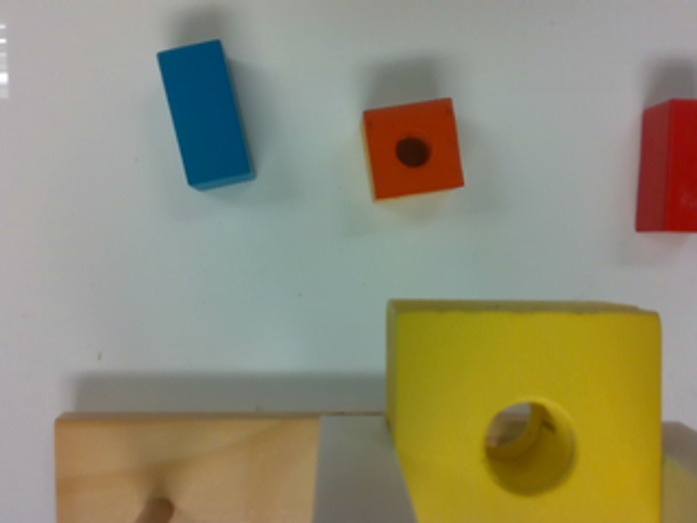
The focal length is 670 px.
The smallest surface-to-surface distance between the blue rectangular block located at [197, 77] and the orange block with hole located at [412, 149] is 2.1 inches.
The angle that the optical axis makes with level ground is 87°.
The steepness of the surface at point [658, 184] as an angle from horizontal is 84°.
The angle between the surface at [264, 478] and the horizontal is 2°.
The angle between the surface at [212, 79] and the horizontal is 1°.
